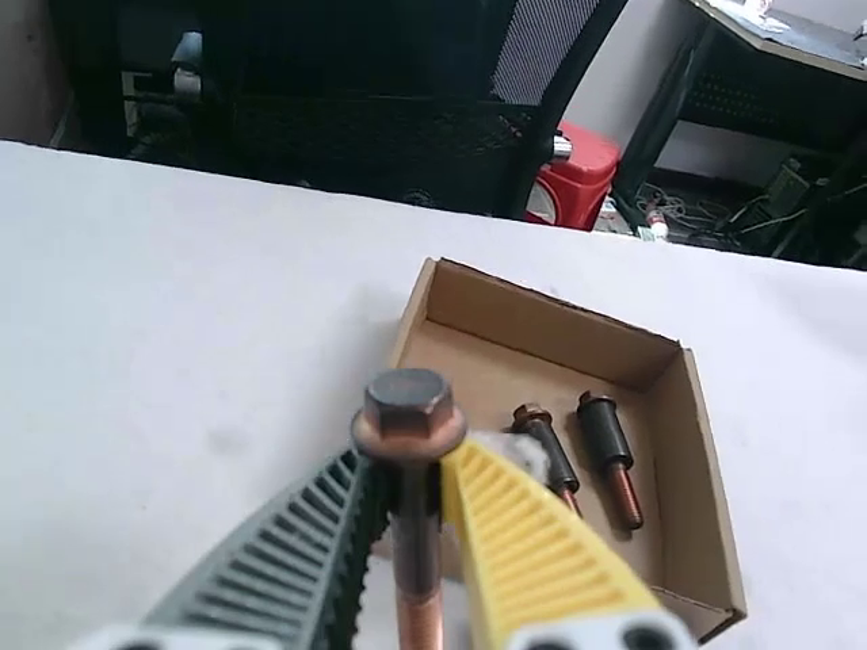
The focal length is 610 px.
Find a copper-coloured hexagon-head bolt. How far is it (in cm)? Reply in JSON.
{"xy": [606, 443], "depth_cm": 31.1}
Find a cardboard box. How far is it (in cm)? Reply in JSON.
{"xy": [510, 345], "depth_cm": 36.1}
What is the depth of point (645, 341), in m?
0.344
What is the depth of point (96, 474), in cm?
24.4
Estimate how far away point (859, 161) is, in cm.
162.6
